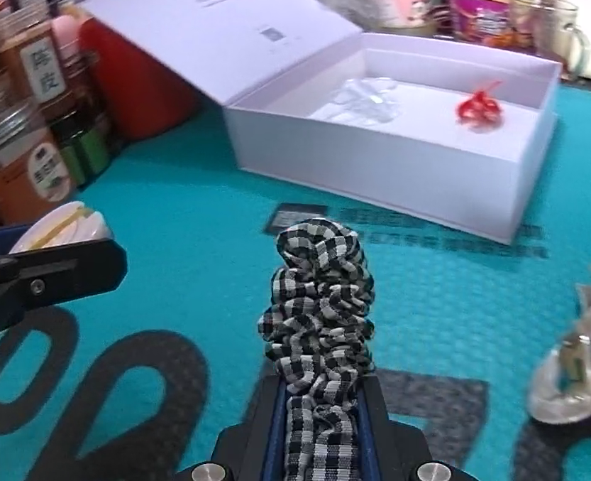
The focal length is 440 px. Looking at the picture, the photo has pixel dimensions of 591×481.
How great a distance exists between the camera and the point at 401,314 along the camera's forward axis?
0.221 metres

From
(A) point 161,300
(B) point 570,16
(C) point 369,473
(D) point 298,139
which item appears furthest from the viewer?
(B) point 570,16

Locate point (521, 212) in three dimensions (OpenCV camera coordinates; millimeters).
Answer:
(148, -21, 260)

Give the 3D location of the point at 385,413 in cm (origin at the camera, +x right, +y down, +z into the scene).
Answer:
(2.1, 4.0, 9.5)

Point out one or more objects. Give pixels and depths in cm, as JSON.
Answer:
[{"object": "scrunchie", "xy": [320, 315], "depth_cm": 12.0}]

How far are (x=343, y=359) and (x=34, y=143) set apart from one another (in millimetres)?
334

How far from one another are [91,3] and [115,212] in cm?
22.3

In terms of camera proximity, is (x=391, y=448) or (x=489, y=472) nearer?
(x=391, y=448)

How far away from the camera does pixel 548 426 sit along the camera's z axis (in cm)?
15.7

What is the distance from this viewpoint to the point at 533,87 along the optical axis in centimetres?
36.7

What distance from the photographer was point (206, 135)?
1.421ft

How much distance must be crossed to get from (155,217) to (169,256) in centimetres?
5.5

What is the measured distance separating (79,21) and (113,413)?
435 millimetres

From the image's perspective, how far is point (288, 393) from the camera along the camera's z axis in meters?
0.110

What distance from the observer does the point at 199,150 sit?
40.8cm

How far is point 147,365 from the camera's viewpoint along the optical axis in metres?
0.222

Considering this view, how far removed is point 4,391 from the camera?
22.0cm

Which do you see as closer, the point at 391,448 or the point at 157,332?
the point at 391,448
